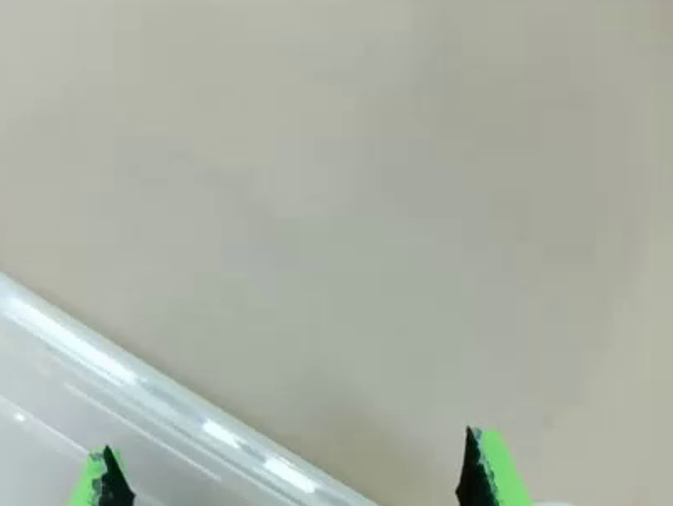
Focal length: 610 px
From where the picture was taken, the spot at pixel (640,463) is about 0.272 m away.
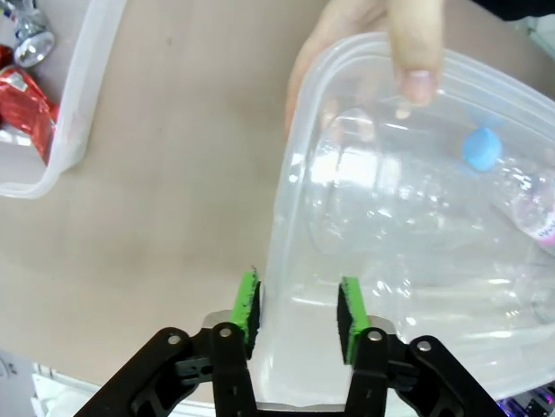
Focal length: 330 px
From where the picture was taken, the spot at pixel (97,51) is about 0.277 m away.
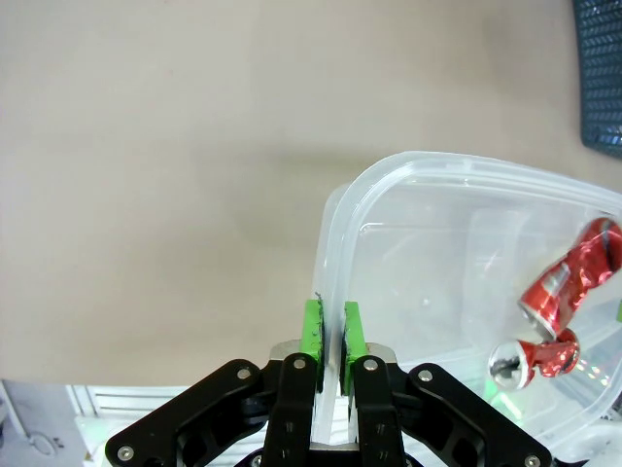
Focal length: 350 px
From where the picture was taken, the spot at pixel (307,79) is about 0.322 m away.
